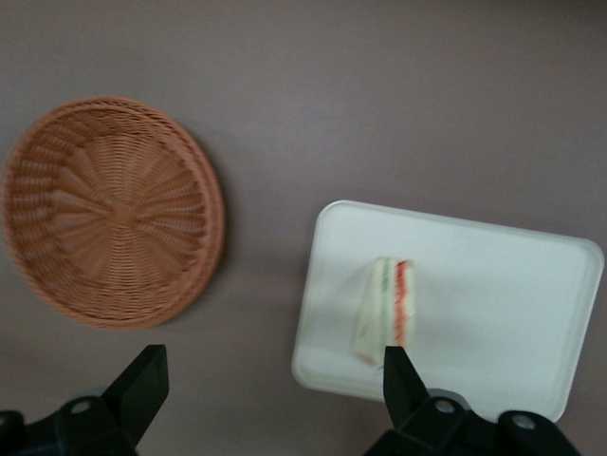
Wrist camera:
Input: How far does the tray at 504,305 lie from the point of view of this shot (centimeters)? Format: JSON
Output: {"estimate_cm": 50}
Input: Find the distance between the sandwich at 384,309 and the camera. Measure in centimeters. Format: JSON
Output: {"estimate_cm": 47}
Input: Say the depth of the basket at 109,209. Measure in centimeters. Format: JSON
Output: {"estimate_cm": 50}
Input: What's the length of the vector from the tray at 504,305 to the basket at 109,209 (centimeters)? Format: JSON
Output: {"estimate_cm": 55}
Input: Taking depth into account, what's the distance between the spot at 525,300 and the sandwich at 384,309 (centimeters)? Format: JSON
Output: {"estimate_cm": 20}
